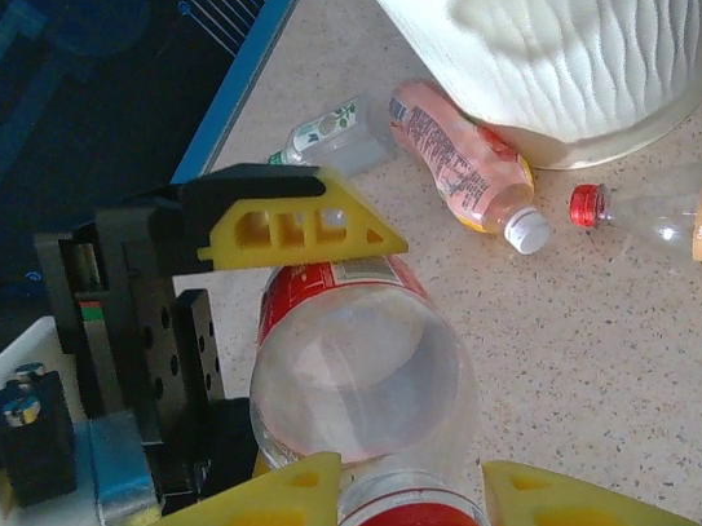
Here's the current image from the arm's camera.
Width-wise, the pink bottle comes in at 6.2 centimeters.
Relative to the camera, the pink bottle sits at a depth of 37.5 centimeters.
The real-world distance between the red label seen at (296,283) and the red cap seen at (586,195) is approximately 26.5 centimeters.
